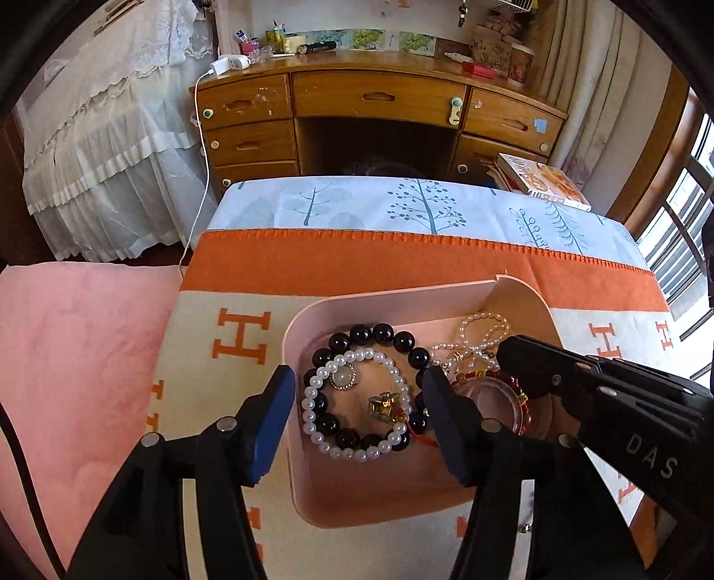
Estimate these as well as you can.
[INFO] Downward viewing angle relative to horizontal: 56 deg
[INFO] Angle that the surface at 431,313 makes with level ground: 87 deg
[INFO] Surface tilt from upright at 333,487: 89 deg
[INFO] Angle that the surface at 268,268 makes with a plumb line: 90 deg
